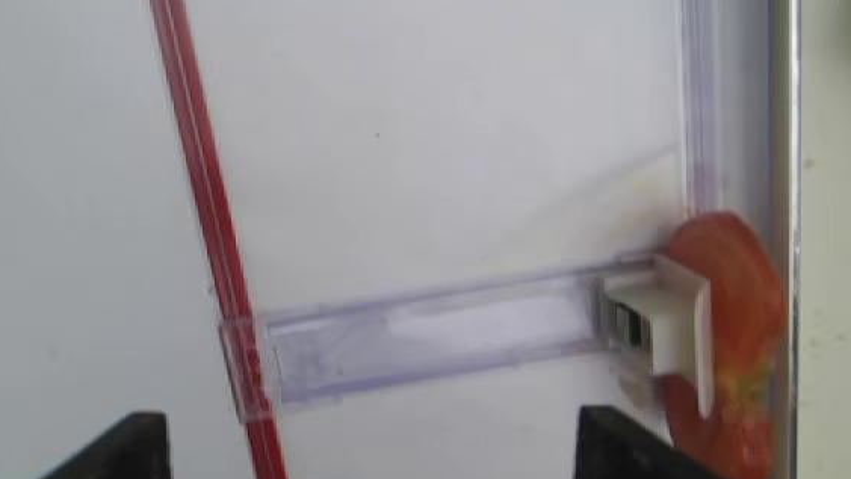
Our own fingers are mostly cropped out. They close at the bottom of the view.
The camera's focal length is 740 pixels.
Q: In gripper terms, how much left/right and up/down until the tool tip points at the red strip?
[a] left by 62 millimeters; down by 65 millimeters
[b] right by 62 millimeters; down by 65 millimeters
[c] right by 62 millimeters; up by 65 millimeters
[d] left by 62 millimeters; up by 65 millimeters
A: d
